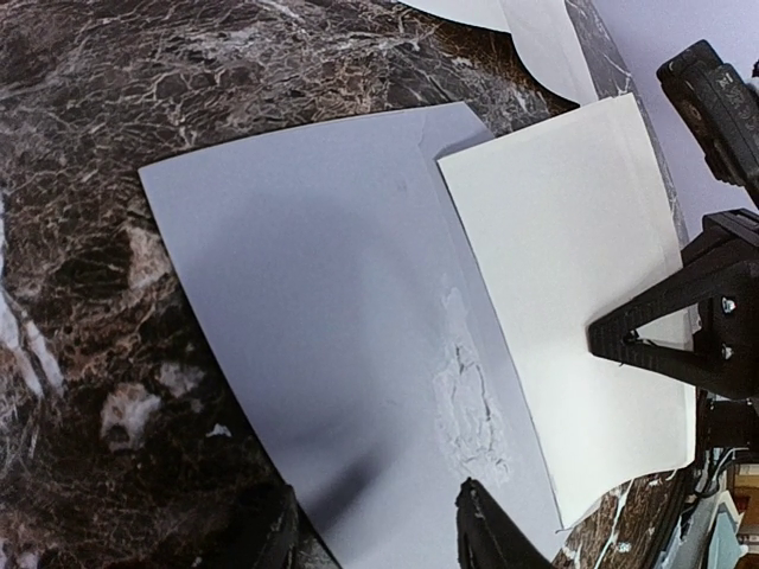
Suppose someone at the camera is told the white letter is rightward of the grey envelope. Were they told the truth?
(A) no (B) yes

B

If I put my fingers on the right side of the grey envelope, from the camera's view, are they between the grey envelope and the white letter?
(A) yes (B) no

A

